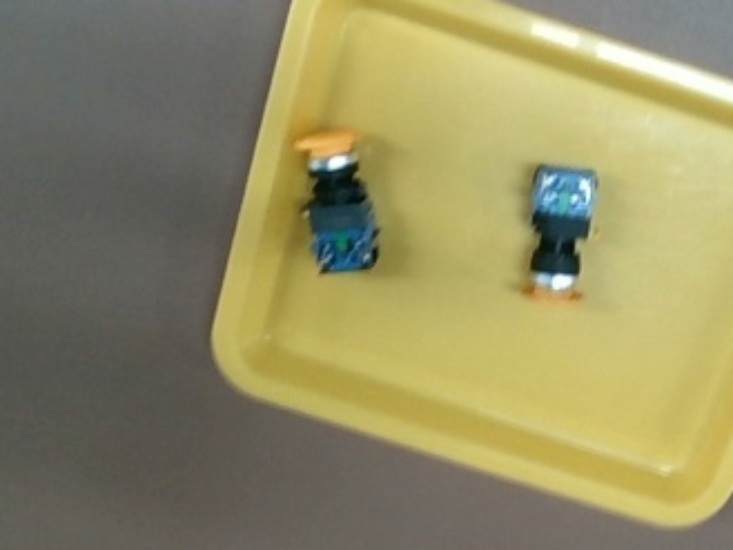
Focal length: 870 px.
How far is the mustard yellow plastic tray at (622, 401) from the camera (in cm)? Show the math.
Physical span ≈ 26.4 cm
Edges: (460, 461), (599, 35)
Span in the image = √((599 − 460)² + (461 − 35)²) = 448 px
Distance from the camera = focal length × physical span ÷ span in the image = 870 × 26.4 ÷ 448 = 51.3 cm
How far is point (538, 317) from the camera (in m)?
0.53
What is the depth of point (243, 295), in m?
0.51
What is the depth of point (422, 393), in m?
0.55
